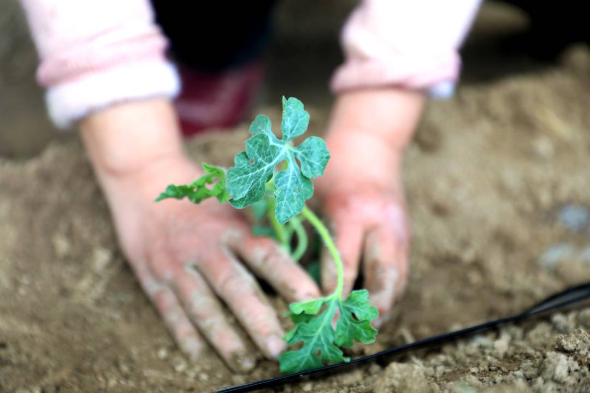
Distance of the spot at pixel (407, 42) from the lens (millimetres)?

609 millimetres from the camera.

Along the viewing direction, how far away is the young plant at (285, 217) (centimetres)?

Roughly 42.3 centimetres from the viewpoint.

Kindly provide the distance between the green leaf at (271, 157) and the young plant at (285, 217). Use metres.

Looks like 0.034 metres.

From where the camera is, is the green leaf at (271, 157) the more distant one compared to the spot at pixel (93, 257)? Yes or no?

no

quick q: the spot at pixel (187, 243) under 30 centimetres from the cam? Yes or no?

no

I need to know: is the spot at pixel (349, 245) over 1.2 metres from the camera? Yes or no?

no

